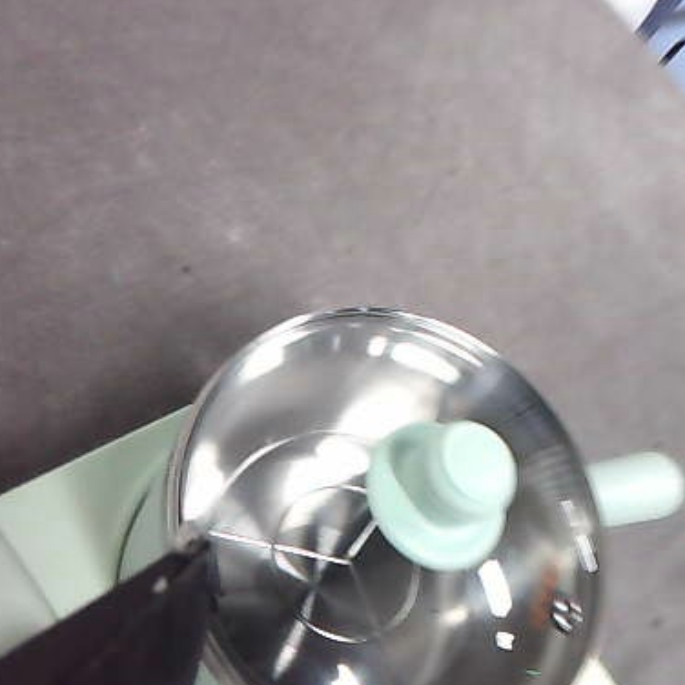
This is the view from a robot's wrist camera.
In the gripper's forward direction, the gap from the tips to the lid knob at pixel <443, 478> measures 0.11 meters.
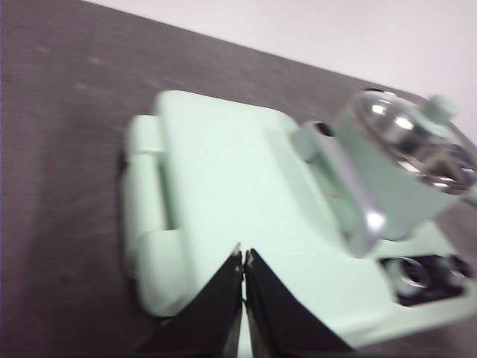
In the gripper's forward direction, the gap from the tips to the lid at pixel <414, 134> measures 0.24 meters.
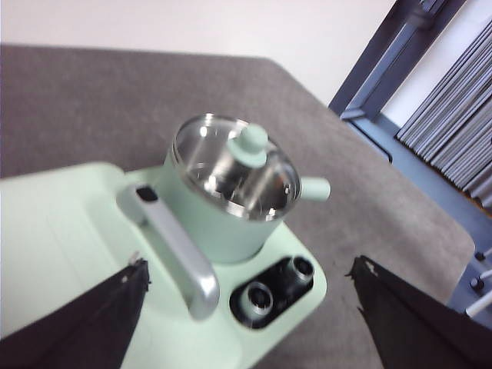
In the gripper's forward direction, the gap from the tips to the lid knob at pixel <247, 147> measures 0.26 meters.
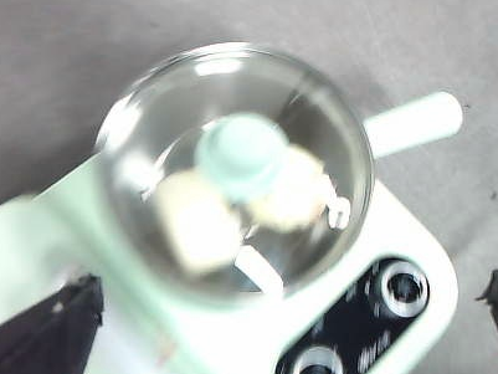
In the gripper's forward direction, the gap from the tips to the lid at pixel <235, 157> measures 0.16 meters.
